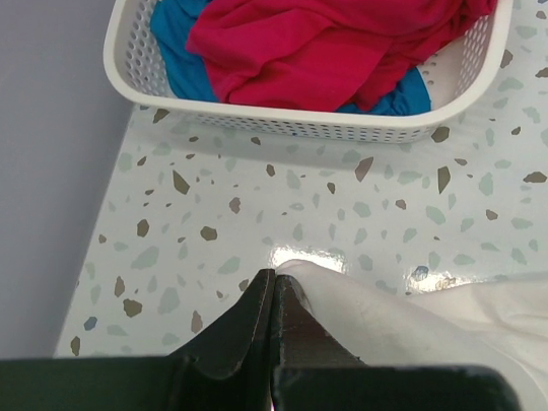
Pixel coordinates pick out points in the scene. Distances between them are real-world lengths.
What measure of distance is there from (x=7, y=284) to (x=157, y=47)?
0.286 m

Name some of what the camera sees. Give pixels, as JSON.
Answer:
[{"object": "basket", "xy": [271, 124]}]

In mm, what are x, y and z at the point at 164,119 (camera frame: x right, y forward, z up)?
(-123, 458, 98)

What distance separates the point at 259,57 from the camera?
0.318 metres

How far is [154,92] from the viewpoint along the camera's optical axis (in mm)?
432

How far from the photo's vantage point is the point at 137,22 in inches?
16.36

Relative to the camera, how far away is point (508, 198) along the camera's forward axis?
0.338 meters

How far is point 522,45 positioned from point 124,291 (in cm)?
46.8

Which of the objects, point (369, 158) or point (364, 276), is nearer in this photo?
point (364, 276)

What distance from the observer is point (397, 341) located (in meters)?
0.315

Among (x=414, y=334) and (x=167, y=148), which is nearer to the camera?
(x=414, y=334)

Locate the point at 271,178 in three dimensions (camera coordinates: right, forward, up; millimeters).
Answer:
(-2, 403, 28)

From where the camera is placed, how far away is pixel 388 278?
0.346m

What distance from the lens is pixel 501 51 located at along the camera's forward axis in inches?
11.30

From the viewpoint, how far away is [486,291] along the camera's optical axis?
1.053 feet

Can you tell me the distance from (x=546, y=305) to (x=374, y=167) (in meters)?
0.187

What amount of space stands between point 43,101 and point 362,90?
1.027ft

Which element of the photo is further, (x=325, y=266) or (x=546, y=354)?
(x=325, y=266)
